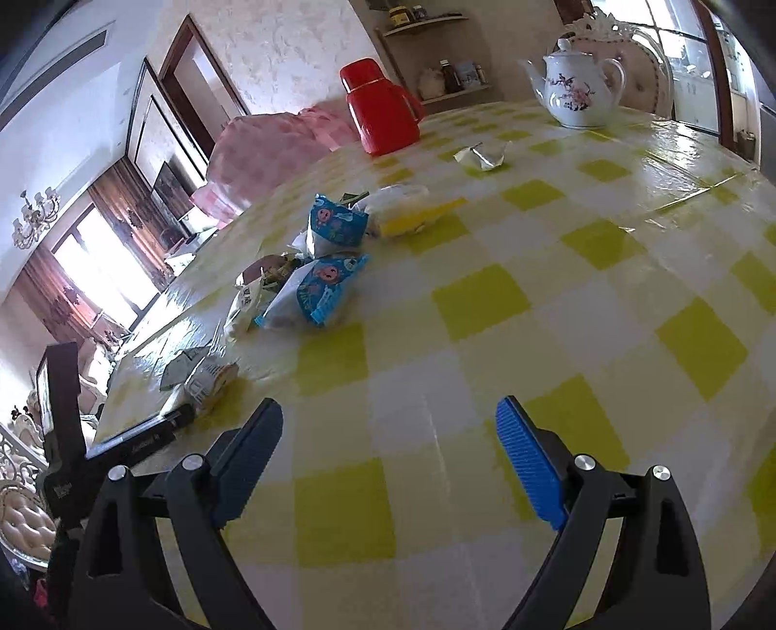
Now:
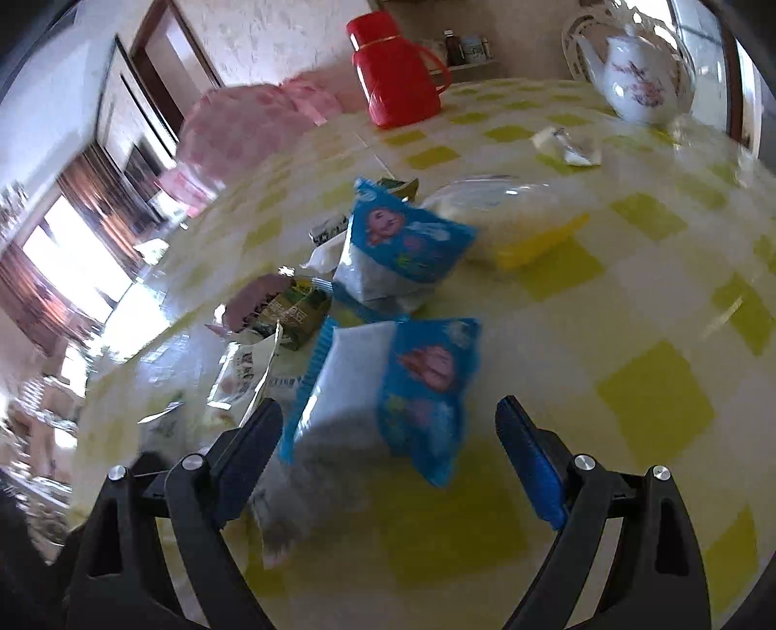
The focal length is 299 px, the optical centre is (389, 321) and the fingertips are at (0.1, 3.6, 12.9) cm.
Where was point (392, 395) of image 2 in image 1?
[306, 286]
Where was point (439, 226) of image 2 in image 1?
[350, 214]
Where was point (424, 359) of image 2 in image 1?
[324, 271]
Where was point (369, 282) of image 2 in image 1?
[318, 248]
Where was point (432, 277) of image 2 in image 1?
[349, 243]
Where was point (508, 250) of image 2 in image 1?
[386, 223]
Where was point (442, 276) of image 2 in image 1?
[357, 243]
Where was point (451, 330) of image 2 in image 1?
[342, 260]
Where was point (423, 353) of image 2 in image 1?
[324, 268]
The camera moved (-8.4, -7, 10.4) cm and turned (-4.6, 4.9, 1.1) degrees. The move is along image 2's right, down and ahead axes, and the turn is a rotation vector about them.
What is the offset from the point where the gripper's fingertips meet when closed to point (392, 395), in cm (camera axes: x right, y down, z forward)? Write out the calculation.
Match in image 1: (306, 286)
Lens distortion: small
With the camera's turn undone = (306, 286) rotated by (4.6, -4.9, -1.1) degrees = (276, 262)
Parallax in y = 262 - 395 = -133 px
Pixels from centre = 262 - 321 = -59 px
Depth = (focal length * move down - pixels from centre * move ahead) / parallax = (299 * (-7) - (-59) * 10.4) / (-133) = (-2093 - (-613.6)) / (-133) = -1479.4 / (-133) = 11.1 cm
Right of the camera = (x - centre x) * depth / focal length = (392 - 389) * 11.1 / 299 = 0.1 cm
Down from the camera = (y - centre y) * depth / focal length = (395 - 321) * 11.1 / 299 = 2.7 cm
From the fingertips = (right, down, depth) - fingertips = (0.1, 2.7, 11.1) - (0.1, 3.6, 12.9) = (0.0, -0.9, -1.8) cm
Between the fingers? maybe
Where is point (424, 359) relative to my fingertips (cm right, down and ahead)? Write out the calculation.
Match in image 1: (324, 271)
Lens distortion: small
With the camera's turn undone = (324, 271) rotated by (4.6, -4.9, -1.1) degrees = (294, 246)
Parallax in x = 294 - 424 = -130 px
Pixels from centre = 294 - 389 = -95 px
Depth = (focal length * move right - pixels from centre * move ahead) / parallax = (299 * (-8.4) - (-95) * 10.4) / (-130) = (-2511.6 - (-988)) / (-130) = -1523.6 / (-130) = 11.7 cm
Right of the camera = (x - centre x) * depth / focal length = (424 - 389) * 11.7 / 299 = 1.4 cm
Down from the camera = (y - centre y) * depth / focal length = (359 - 321) * 11.7 / 299 = 1.5 cm
From the fingertips = (right, down, depth) - fingertips = (1.4, 1.5, 11.7) - (0.1, 3.6, 12.9) = (1.3, -2.1, -1.2) cm
Between the fingers? no
